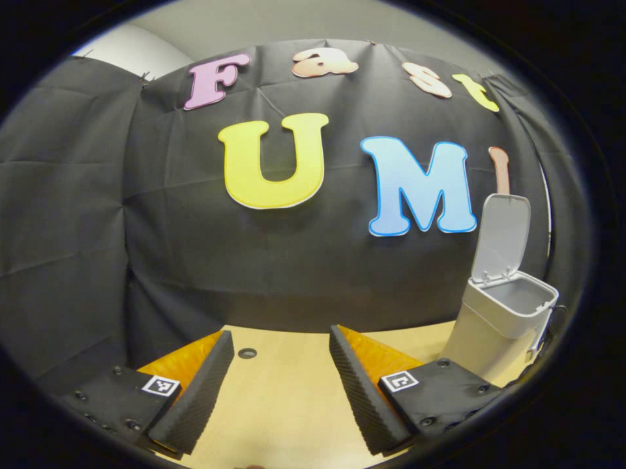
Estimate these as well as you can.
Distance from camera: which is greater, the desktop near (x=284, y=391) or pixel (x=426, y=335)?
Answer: Pixel (x=426, y=335)
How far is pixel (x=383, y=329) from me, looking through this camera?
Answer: Around 62.2 centimeters
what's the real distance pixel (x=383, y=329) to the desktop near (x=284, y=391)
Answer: Around 39.8 centimeters
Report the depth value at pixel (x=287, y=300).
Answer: Around 62.5 centimeters
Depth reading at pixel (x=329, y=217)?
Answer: Around 59.0 centimeters
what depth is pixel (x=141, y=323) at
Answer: Around 62.6 centimeters
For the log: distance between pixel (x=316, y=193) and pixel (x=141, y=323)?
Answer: Around 98.6 centimeters
